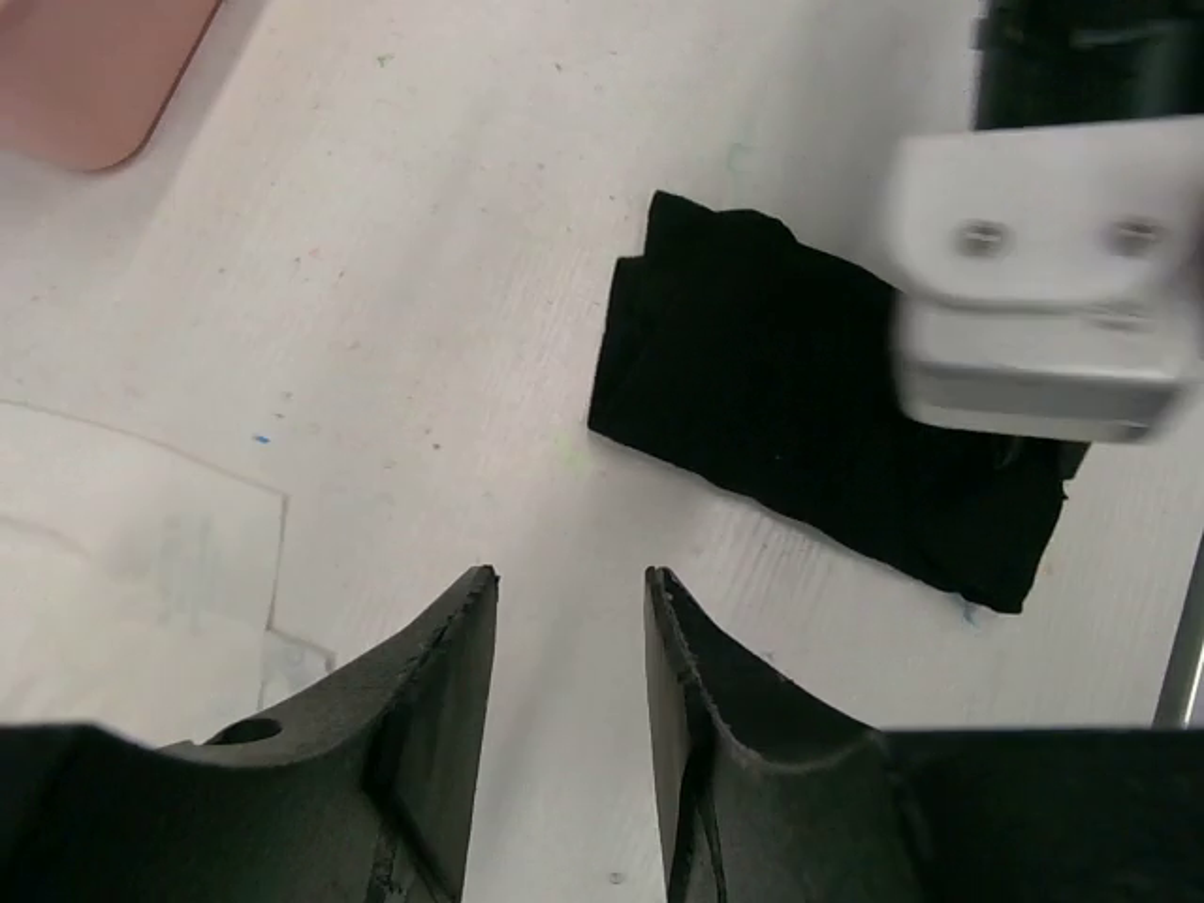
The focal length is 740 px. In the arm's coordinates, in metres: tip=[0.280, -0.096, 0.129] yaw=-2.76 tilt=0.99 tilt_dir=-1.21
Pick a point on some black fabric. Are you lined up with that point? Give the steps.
Black fabric: at (745, 356)
Going straight down, the gripper lands at: (579, 574)
Gap right in the picture ≈ 0.063 m
Gap up in the picture ≈ 0.081 m
Picture right, in the arm's axes = (cos(yaw), sin(yaw)) = (cos(-2.76), sin(-2.76)) = (-0.928, -0.372)
Picture up, in the arm's axes = (-sin(yaw), cos(yaw)) = (0.372, -0.928)
Move = gap right × picture right + gap up × picture up = 0.063 × (-0.928, -0.372) + 0.081 × (0.372, -0.928) = (-0.028, -0.099) m
Target = tip + move = (0.280, -0.096) + (-0.028, -0.099) = (0.252, -0.195) m
Distance to move = √((-0.028)² + (-0.099)²) = 0.103 m
Lined up (within 0.02 m)? 0.103 ≥ 0.02, so no
